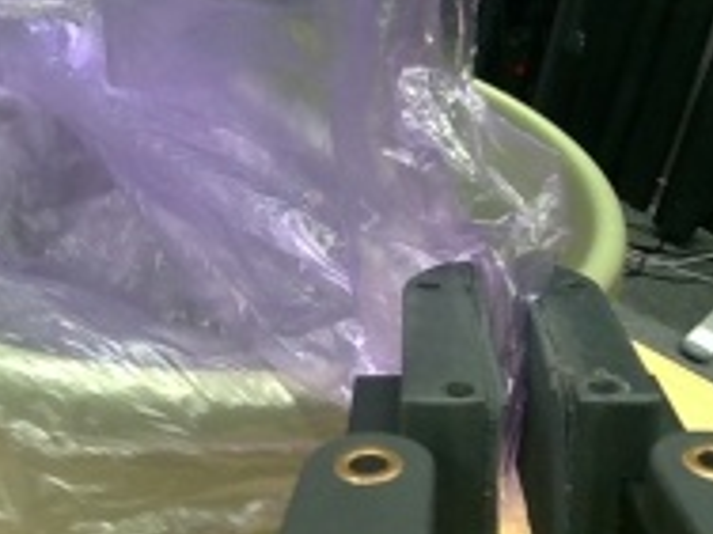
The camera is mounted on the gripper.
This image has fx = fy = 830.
Q: Taking depth into account, what's the distance between pixel (578, 509) and pixel (654, 308)? Measure in centimetres. Leave out the unit.
A: 184.3
Q: What's the camera depth reading for pixel (324, 479)? Measure in centimetres. Leave out the unit.
A: 6.8
Q: Less than 90 cm between the lens and pixel (711, 236)? Yes or no?
A: no
Q: 400 cm — is pixel (646, 115) closer than that to the camera? Yes or no?
A: yes
Q: How far is pixel (654, 308) beyond pixel (578, 509) as seen from the camera? Measure in centimetres. Leave out the unit.
A: 172.4
Q: What's the length of the vector from pixel (711, 236) to pixel (419, 282)? Measure in centimetres. Leave out the unit.
A: 215.7
Q: Please tell me the depth of pixel (419, 282) as seen from the camera. Measure in centimetres. Leave out the unit.
A: 10.9
Q: Need depth of pixel (407, 475) from the camera. Measure in centimetres. Leave out the unit.
A: 6.7
